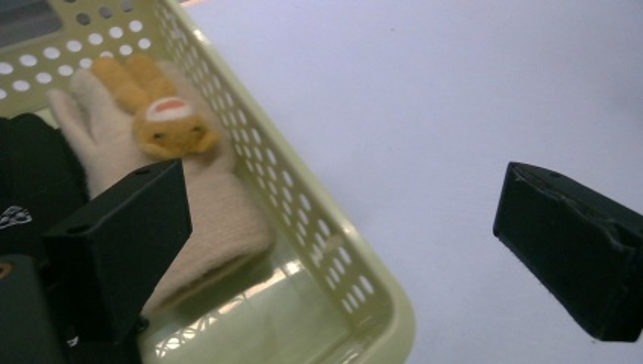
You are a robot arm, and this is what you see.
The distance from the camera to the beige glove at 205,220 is 16.9 cm.
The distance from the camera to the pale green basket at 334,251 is 14.9 cm.
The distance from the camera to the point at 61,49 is 23.0 cm.
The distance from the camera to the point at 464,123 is 27.5 cm.
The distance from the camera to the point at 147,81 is 22.5 cm.
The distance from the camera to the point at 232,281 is 19.3 cm.
